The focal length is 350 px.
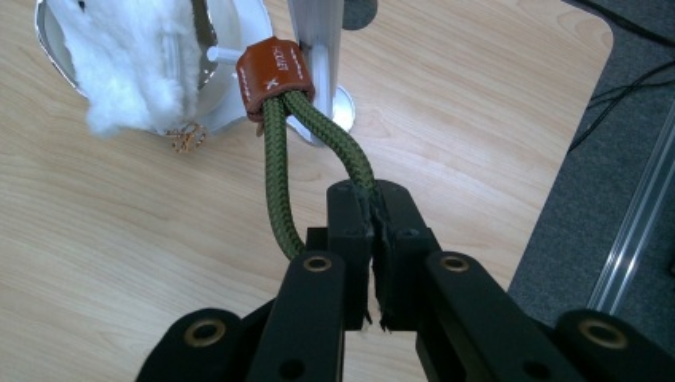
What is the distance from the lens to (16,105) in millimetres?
324

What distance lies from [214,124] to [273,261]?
0.456 feet

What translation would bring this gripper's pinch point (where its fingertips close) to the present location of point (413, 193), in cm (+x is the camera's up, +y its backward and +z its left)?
(0.4, -22.2, -6.5)

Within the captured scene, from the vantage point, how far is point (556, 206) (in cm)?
99.0

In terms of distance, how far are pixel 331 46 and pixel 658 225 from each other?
1.287 metres

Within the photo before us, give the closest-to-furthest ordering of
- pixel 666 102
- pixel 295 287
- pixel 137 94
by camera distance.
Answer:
pixel 295 287 < pixel 137 94 < pixel 666 102

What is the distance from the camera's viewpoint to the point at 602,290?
1.002m

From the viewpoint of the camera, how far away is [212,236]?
0.331 m

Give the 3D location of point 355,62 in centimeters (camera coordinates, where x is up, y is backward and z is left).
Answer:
(12.2, -32.9, -1.8)

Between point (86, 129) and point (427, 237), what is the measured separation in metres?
0.362

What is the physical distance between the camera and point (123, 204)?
32.8cm

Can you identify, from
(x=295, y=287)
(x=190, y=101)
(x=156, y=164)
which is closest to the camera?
(x=295, y=287)

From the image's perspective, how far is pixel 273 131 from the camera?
0.114 meters

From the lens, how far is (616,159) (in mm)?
988

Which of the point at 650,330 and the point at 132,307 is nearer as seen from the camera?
the point at 132,307

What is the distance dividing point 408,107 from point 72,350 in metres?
0.400

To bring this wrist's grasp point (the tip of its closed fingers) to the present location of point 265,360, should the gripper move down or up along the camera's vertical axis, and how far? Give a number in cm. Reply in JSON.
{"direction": "down", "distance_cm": 1.8}

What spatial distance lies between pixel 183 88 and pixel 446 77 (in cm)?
23.9

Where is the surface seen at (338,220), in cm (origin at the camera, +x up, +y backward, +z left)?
(-0.7, -8.6, 0.0)

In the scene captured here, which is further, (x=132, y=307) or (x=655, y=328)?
(x=655, y=328)

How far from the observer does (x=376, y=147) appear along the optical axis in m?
0.332

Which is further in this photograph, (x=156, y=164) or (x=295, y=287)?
(x=156, y=164)

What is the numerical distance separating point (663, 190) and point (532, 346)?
131.2 centimetres

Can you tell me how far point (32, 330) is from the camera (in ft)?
1.083

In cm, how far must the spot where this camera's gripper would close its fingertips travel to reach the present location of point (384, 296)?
3.4

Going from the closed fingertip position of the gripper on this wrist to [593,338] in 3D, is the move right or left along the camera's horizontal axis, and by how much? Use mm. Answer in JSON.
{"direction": "right", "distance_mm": 32}

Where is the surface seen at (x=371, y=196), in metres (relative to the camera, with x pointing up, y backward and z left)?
(-0.002, -0.105, -0.011)
